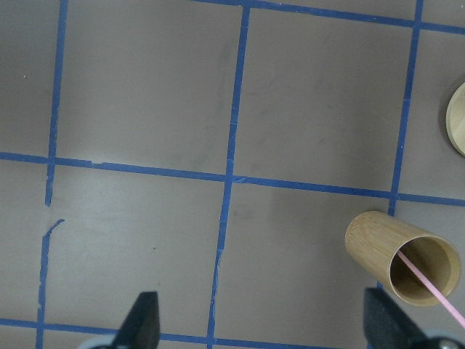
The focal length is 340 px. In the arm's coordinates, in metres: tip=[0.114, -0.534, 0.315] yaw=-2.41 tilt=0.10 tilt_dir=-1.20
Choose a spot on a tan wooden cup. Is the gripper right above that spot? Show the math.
Tan wooden cup: pixel (375, 235)
Where the gripper would land: (235, 210)
Gap right in the image ≈ 0.166 m
Gap up in the image ≈ -0.026 m
Image right, in the arm's axes = (cos(yaw), sin(yaw)) = (cos(-2.41), sin(-2.41)) = (-0.744, -0.668)
Image up, in the arm's axes = (-sin(yaw), cos(yaw)) = (0.668, -0.744)
Move = gap right * image right + gap up * image up = 0.166 * (-0.744, -0.668) + (-0.026) * (0.668, -0.744) = (-0.141, -0.092) m
Target = tip + move = (0.114, -0.534) + (-0.141, -0.092) = (-0.027, -0.626) m
Length of the move = sqrt((-0.141)^2 + (-0.092)^2) = 0.168 m
Lined up (within 0.02 m)? 0.168 >= 0.02, so no
